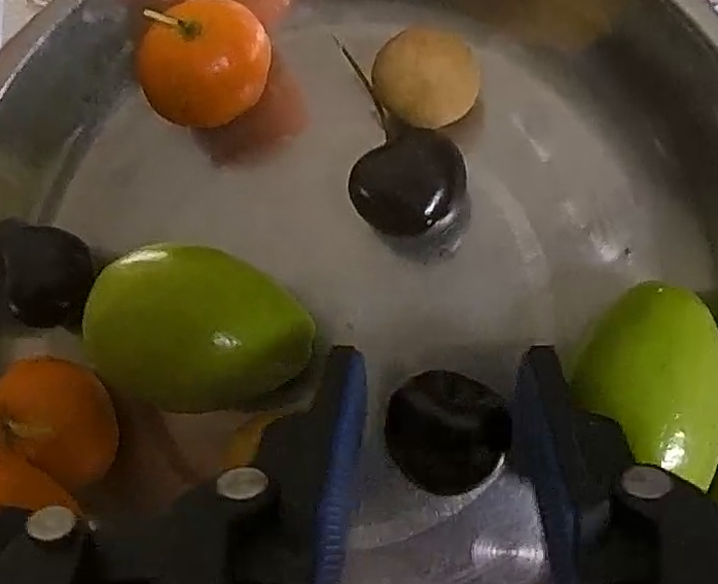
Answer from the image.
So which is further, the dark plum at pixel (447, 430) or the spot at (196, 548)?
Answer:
the dark plum at pixel (447, 430)
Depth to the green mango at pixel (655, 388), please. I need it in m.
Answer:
0.113 m
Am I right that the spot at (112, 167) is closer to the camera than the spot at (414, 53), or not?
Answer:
no
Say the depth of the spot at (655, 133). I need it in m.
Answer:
0.141 m
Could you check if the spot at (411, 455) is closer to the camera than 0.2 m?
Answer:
yes
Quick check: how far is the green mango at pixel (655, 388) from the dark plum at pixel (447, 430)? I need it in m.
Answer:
0.042 m
